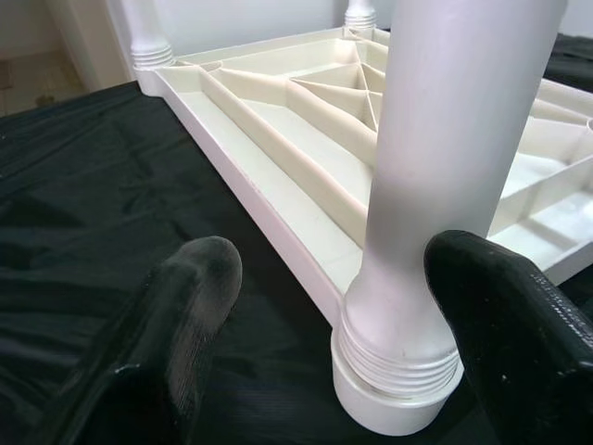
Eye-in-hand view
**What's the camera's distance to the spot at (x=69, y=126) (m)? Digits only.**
0.405

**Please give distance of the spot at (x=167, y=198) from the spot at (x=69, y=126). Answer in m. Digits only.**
0.210

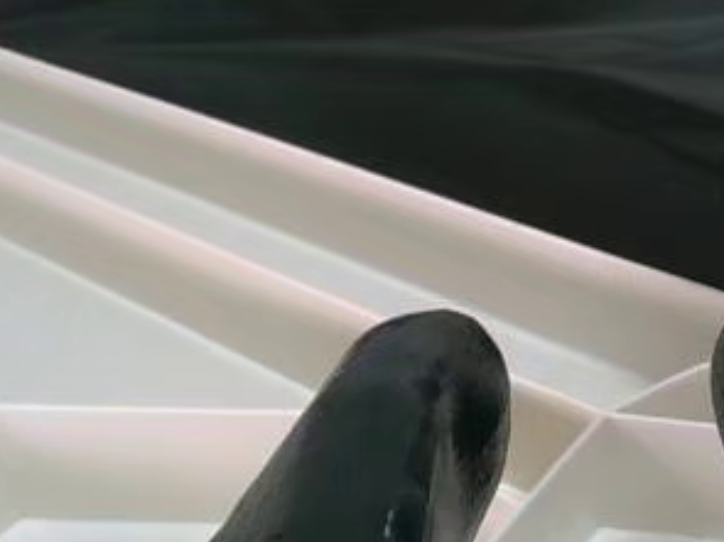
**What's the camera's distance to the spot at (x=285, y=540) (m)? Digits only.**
0.063

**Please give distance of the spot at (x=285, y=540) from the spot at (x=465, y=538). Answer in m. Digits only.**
0.022

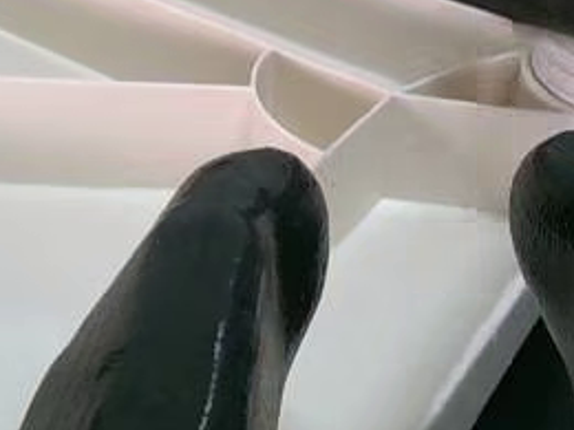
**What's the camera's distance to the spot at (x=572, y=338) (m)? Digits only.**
0.083

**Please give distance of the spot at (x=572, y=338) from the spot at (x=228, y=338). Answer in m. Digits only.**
0.036

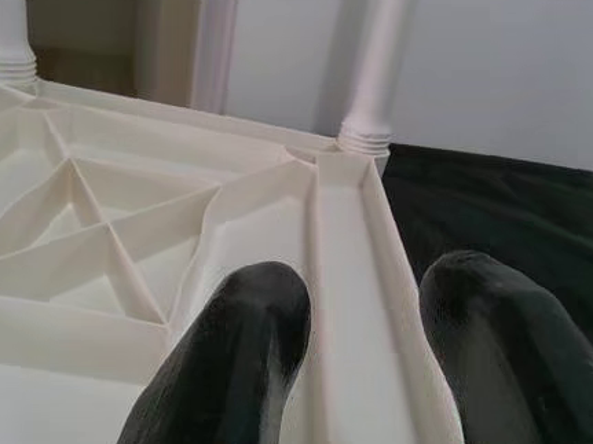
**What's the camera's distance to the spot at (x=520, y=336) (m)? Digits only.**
0.068

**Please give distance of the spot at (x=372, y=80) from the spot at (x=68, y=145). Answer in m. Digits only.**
0.285

